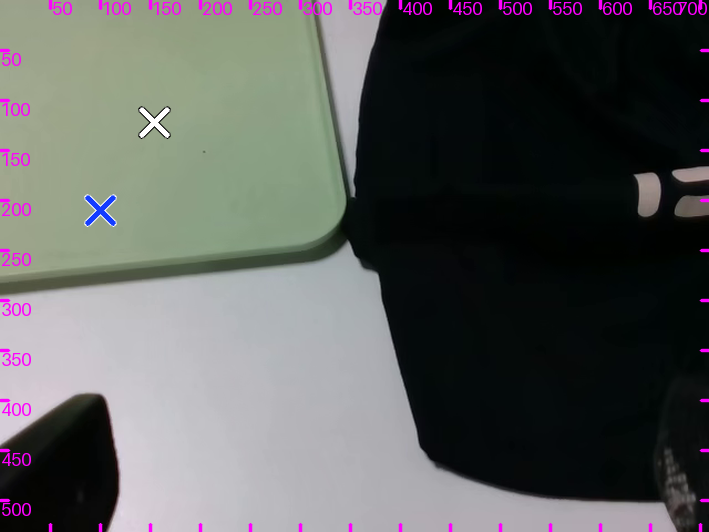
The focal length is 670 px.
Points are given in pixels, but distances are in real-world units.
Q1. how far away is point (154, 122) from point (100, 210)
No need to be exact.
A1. 8 cm

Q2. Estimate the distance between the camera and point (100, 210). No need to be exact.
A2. 42 cm

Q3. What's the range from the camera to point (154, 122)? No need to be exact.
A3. 45 cm

